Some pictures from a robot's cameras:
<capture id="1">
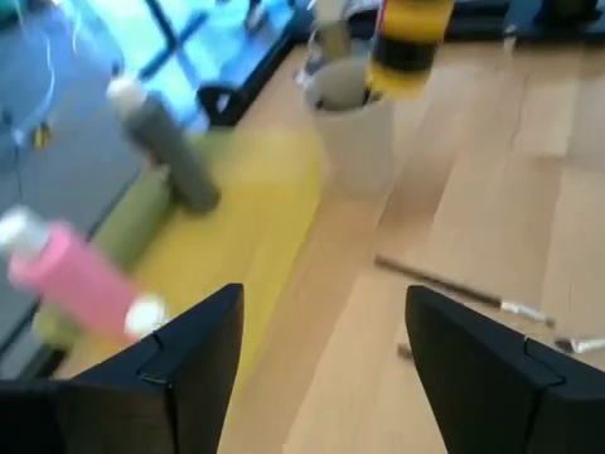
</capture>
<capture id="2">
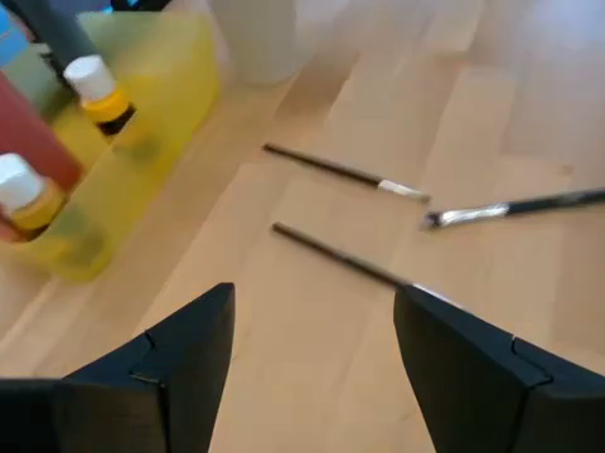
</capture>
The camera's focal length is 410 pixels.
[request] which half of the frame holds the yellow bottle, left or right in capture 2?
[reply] left
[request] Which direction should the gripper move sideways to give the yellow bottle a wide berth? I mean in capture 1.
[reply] left
